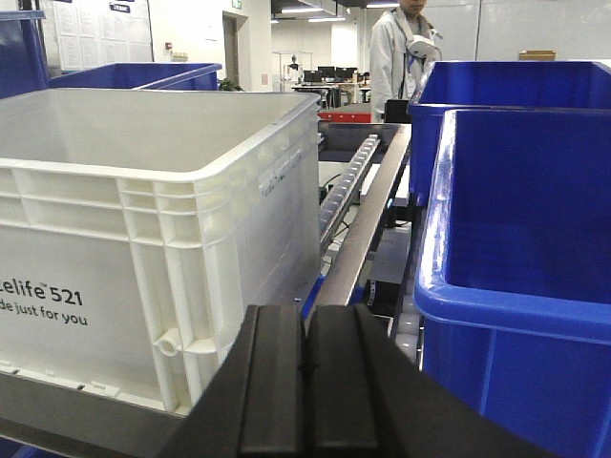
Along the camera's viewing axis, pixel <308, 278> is 58.1 centimeters out.
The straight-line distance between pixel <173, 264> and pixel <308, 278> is 26.9 centimeters.
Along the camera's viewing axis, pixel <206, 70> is 121.8 centimeters out.
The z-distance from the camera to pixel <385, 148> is 134.0 centimeters.
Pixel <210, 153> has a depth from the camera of 60.4 centimeters.
